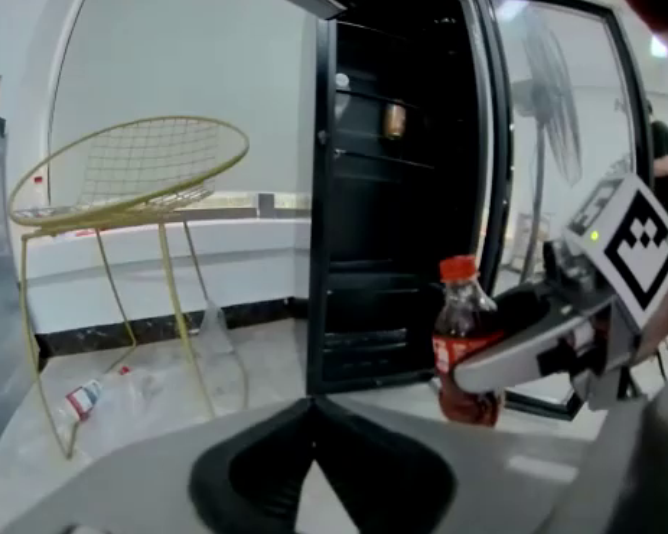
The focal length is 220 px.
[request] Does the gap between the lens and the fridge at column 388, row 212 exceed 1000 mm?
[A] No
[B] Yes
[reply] A
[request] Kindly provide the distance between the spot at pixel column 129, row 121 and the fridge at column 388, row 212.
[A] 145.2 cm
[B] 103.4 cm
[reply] B
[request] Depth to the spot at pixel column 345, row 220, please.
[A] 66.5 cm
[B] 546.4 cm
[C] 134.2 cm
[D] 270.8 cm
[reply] A
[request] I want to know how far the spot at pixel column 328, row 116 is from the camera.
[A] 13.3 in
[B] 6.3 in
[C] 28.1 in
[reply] A
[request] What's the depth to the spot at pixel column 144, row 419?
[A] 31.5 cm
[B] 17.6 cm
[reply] A
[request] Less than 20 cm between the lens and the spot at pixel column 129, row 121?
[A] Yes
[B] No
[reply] B
